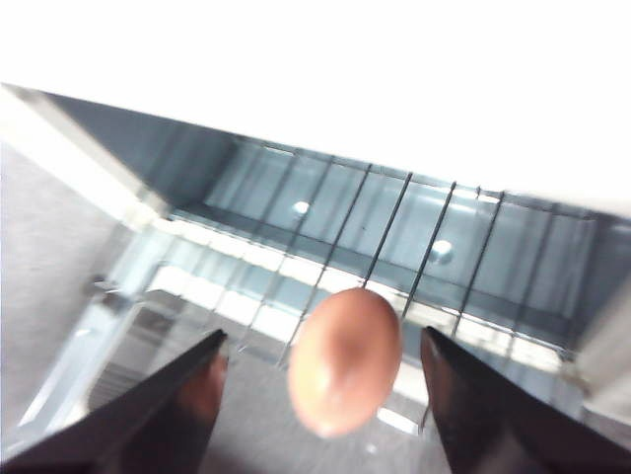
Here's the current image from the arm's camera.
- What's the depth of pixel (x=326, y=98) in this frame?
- Around 9.4 centimeters.
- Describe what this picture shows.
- A blurry close-up shows a brown egg between dark gripper fingers, in front of a white-edged rack or drawer with thin dark bars and a pale blue-grey surface behind them.
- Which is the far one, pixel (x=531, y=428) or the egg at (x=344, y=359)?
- The egg at (x=344, y=359).
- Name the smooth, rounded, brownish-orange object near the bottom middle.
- An egg
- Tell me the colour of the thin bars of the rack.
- The thin bars look dark, nearly black.
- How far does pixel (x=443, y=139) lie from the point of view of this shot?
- Around 8.3 centimeters.
